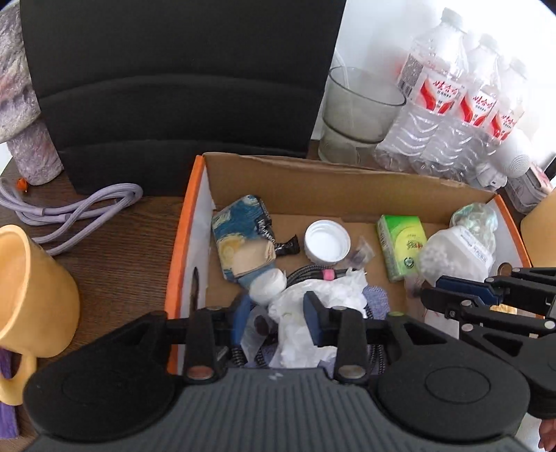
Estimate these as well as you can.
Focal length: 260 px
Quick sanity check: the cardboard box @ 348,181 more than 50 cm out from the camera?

no

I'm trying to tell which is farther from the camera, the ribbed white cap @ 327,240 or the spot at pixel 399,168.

the spot at pixel 399,168

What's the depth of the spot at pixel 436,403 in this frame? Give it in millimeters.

41 mm

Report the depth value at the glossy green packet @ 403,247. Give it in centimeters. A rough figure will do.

23 cm

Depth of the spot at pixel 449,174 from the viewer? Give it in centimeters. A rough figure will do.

32 cm

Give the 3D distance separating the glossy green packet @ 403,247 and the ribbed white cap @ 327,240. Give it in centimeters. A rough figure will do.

8 cm

